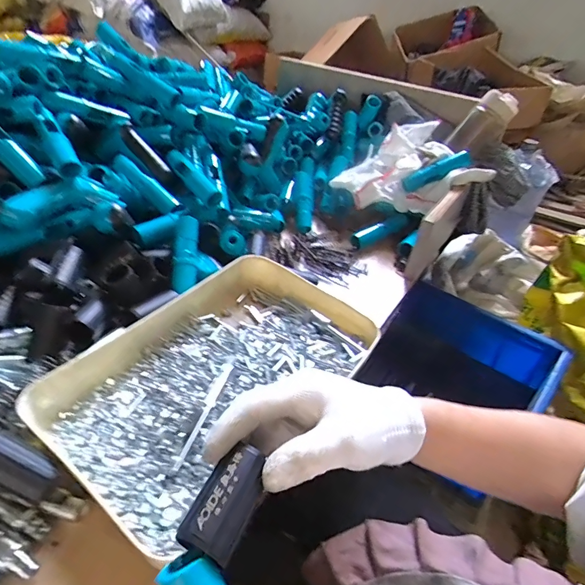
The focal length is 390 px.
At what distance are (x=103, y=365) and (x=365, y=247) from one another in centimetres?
44.8

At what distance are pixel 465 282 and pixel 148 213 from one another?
2.789 ft

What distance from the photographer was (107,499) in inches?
11.90

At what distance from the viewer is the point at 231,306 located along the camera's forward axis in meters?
0.539

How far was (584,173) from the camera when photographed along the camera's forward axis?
6.254ft

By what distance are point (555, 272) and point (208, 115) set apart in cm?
68.3

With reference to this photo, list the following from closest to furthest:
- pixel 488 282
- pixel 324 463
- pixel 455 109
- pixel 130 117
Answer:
pixel 324 463 → pixel 130 117 → pixel 455 109 → pixel 488 282

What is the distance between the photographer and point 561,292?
0.709 metres

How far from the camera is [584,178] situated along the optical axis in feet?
6.256

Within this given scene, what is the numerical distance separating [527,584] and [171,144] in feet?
2.497

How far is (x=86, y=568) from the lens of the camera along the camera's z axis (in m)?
0.303

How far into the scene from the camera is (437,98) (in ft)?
2.572

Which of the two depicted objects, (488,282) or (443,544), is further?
(488,282)

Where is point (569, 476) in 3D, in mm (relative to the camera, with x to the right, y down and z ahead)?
(230, 153, 322)

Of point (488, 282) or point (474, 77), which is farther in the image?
point (474, 77)

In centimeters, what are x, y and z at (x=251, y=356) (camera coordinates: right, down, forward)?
(-4.6, 7.2, 43.5)

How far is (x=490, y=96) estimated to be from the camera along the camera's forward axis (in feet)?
2.309

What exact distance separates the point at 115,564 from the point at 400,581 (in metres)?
0.310

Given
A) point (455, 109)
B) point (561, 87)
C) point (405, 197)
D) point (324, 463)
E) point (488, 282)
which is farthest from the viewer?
point (561, 87)

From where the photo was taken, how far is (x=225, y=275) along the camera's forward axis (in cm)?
51.9

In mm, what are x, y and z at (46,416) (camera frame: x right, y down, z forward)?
(-243, 123, 382)

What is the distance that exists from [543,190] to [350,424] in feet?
5.584

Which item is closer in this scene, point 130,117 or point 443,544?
point 443,544
